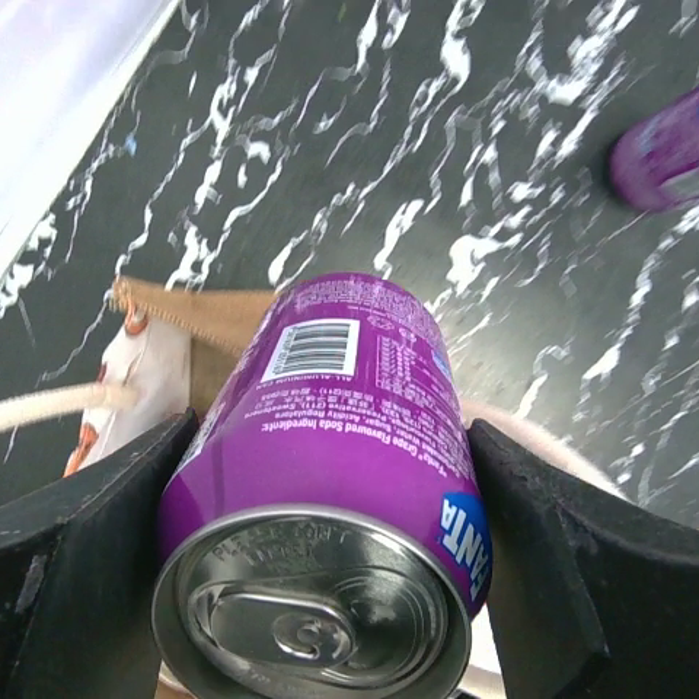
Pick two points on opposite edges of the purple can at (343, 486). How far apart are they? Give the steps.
True size ~ 5.6 cm
Edges: (166, 486), (475, 486)
Apparent size = 475 - 166 = 309 px
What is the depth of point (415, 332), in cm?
14.9
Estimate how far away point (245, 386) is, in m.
0.120
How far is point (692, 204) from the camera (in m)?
0.407
